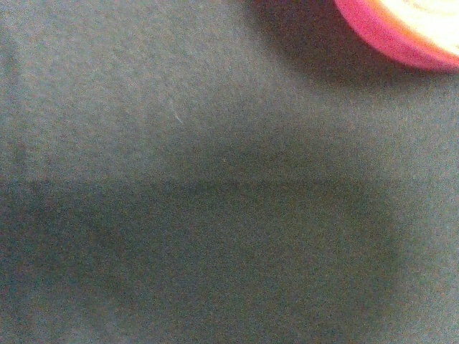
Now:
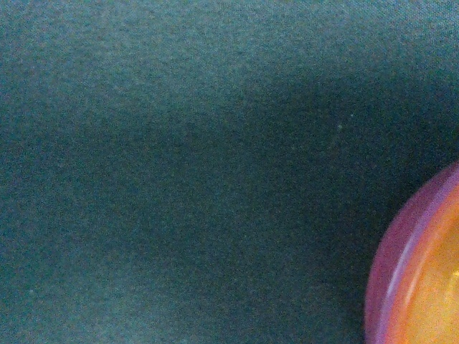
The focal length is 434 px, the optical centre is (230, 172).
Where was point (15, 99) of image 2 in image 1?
out of view
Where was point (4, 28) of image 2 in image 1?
out of view
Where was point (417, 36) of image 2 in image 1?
out of view
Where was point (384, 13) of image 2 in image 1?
out of view
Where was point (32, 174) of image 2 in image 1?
out of view
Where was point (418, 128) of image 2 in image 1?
out of view
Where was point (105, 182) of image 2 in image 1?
out of view
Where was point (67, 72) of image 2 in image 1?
out of view
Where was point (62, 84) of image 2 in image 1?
out of view
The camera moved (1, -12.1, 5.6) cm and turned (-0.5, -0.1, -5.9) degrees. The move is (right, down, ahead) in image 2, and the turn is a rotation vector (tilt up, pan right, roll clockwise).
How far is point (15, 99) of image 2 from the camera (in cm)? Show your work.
Match in image 1: out of view, so can't triangulate
Depth ≈ 13.1 cm
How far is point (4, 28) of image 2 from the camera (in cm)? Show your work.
Match in image 1: out of view, so can't triangulate
Depth ≈ 13.1 cm
